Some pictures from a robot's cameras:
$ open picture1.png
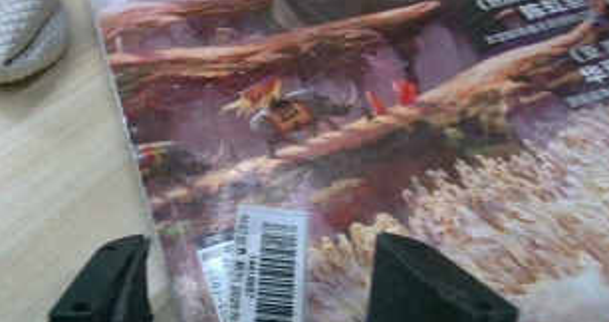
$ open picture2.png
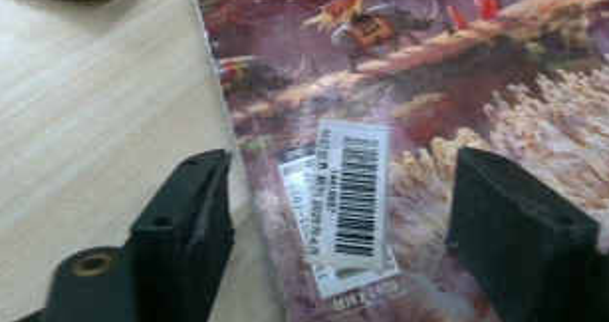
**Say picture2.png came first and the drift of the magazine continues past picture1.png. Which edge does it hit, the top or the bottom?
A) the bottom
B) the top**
A) the bottom

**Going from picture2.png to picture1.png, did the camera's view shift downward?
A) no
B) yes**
A) no

